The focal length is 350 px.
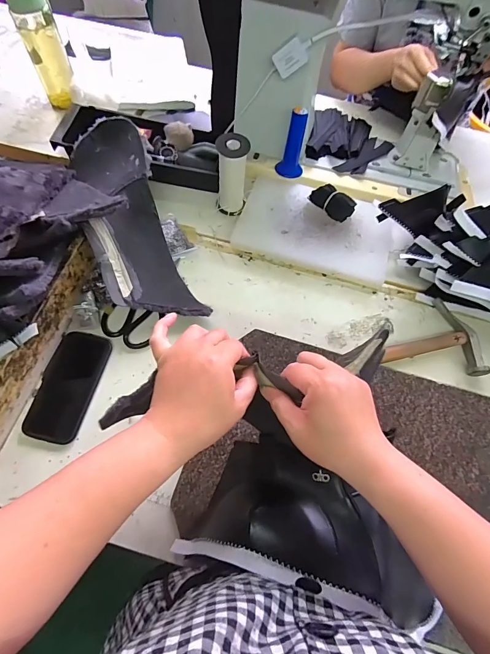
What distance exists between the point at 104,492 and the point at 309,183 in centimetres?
69.8

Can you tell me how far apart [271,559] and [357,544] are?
0.09 meters

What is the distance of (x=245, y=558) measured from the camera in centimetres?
35.0

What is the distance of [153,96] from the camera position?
0.85 metres

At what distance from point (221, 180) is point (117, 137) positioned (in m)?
0.22

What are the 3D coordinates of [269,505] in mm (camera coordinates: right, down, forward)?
(29, 205, 396)

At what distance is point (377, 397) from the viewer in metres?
0.55

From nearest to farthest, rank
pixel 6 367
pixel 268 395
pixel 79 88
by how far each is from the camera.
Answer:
1. pixel 268 395
2. pixel 6 367
3. pixel 79 88

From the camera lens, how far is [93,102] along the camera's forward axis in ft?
2.53

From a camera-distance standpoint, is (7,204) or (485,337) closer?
(7,204)

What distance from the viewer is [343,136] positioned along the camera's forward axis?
80.0 centimetres

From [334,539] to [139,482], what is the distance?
0.721 ft

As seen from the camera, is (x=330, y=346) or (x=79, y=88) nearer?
(x=330, y=346)

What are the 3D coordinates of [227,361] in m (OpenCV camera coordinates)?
(-0.015, 0.030, 0.300)

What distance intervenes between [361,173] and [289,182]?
16.7cm

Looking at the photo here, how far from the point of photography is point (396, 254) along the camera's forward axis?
2.228ft

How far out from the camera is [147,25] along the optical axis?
1.56m

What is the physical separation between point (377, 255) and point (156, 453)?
0.56 metres

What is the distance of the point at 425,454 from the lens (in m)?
0.52

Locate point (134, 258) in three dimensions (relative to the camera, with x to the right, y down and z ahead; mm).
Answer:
(-191, -118, 597)

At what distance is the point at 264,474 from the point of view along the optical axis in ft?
1.35

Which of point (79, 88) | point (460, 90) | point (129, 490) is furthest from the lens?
point (79, 88)

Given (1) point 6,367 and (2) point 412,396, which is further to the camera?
(2) point 412,396
